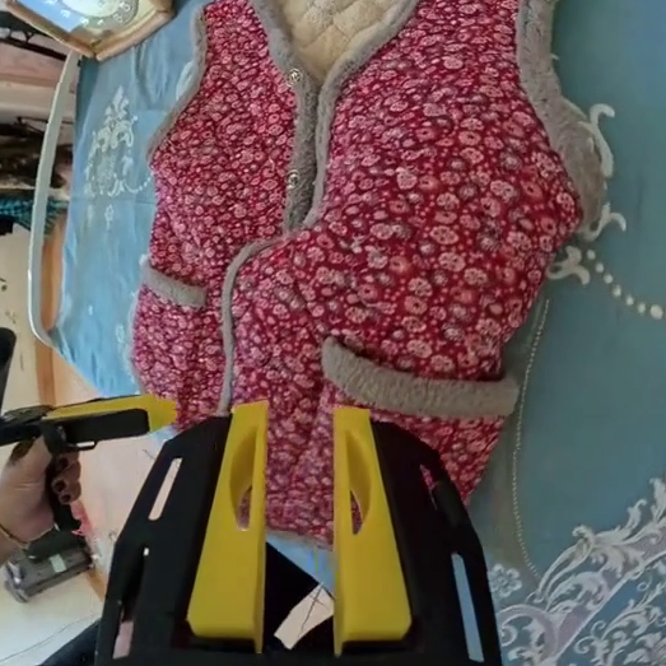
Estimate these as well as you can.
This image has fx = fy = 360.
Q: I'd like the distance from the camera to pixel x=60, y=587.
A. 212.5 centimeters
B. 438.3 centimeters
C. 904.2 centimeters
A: A.
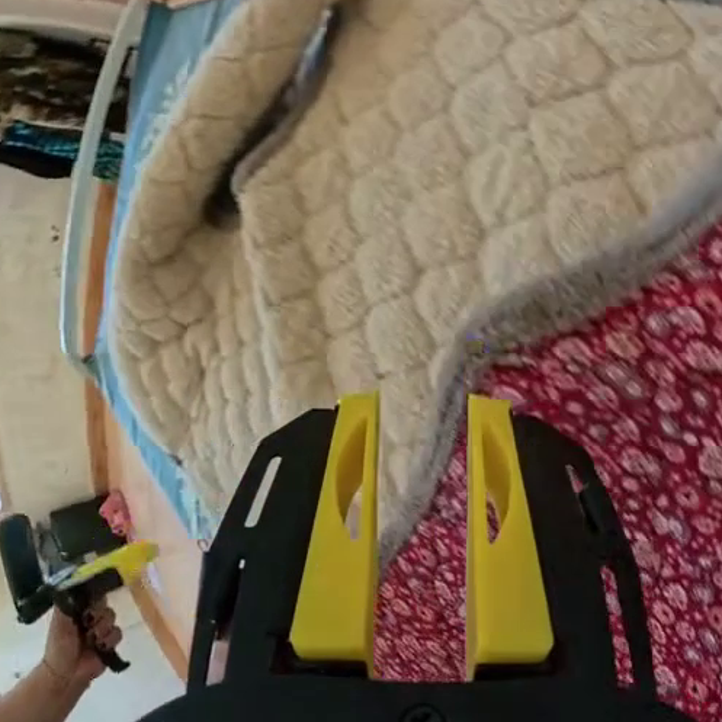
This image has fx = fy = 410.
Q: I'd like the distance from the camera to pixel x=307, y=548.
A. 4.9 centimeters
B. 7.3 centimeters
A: B.
